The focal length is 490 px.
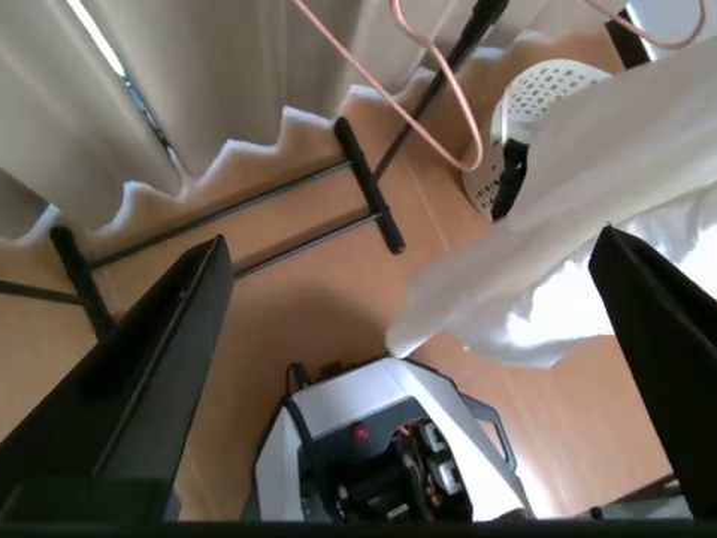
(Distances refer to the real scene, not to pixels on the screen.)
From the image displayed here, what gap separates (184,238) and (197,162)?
218 millimetres

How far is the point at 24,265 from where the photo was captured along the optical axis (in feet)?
3.812

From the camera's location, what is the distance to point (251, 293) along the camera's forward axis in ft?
4.071

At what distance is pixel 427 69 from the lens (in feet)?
4.596

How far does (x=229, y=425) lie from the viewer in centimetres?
119.2

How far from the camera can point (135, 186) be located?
123.0cm

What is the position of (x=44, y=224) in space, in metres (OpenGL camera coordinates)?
(-0.730, 0.103, -1.159)

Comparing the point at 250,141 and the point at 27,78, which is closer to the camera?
the point at 27,78

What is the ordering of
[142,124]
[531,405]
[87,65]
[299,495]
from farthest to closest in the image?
[531,405], [299,495], [142,124], [87,65]

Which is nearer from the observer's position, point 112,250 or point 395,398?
point 395,398

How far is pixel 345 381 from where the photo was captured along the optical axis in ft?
3.303

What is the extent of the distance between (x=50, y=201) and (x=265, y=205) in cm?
47.8

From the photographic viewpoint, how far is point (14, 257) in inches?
45.67

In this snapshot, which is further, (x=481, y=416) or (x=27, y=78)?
(x=481, y=416)

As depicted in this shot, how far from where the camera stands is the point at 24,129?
769 millimetres

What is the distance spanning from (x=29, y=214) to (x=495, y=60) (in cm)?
129.0

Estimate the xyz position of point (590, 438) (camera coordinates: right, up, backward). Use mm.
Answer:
(650, -474, -1342)

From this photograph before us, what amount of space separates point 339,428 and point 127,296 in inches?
23.98

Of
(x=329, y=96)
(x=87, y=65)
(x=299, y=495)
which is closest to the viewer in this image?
(x=87, y=65)

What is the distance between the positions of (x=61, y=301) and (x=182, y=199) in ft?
1.183

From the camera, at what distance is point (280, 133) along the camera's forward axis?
1.311 m

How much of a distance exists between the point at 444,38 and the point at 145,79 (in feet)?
2.453

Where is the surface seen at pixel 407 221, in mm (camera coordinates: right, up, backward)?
(132, 130, -1336)
